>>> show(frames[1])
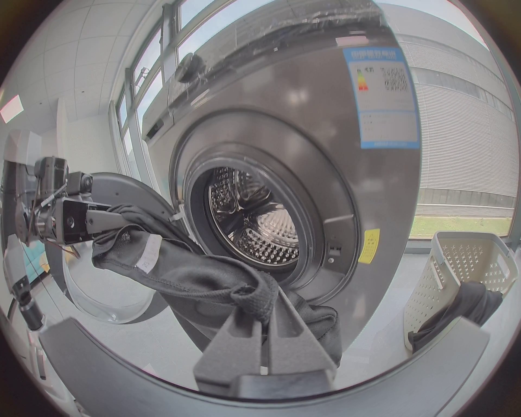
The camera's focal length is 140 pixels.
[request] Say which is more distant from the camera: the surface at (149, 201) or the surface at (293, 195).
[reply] the surface at (149, 201)
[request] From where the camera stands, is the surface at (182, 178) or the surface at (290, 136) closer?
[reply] the surface at (290, 136)
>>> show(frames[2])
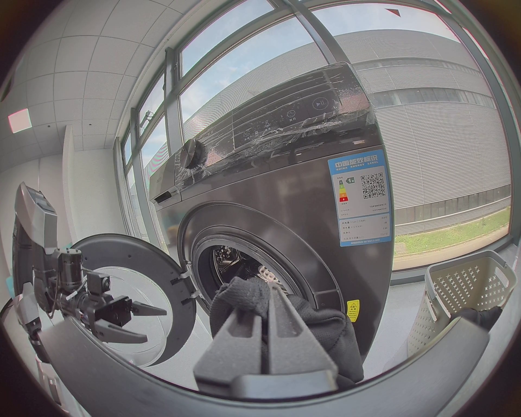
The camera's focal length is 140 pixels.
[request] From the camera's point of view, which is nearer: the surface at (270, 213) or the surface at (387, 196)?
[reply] the surface at (387, 196)
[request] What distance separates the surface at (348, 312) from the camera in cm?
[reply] about 16.9 cm
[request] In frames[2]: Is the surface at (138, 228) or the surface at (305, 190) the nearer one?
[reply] the surface at (305, 190)
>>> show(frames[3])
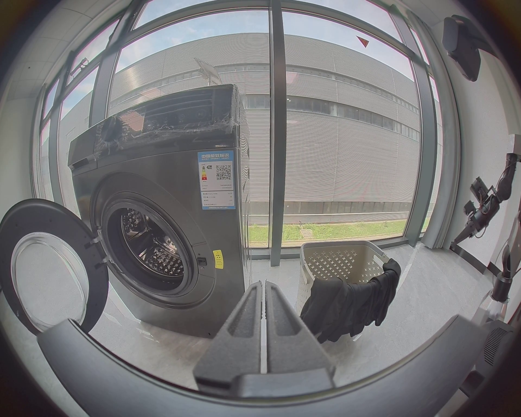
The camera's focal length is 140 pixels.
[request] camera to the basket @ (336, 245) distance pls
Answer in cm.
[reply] about 59.2 cm
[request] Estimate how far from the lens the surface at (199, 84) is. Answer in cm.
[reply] about 64.4 cm
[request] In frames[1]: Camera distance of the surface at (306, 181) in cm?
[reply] about 17.3 cm
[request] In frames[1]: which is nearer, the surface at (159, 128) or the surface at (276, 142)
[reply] the surface at (276, 142)
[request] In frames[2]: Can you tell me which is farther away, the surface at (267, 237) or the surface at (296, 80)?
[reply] the surface at (267, 237)
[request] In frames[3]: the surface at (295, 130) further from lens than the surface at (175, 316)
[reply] yes
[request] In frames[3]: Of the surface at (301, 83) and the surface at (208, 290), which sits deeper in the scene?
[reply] the surface at (301, 83)
